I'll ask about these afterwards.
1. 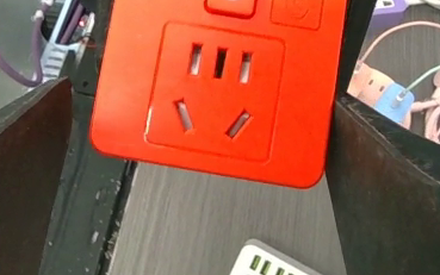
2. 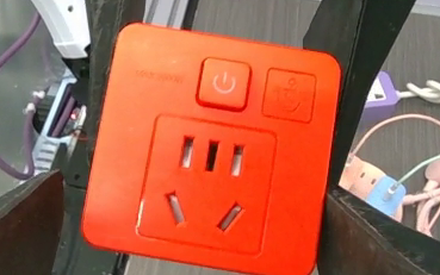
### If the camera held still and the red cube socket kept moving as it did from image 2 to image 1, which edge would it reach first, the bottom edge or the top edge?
the top edge

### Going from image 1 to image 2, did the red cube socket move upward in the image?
no

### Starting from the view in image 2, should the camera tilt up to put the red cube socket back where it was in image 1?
no

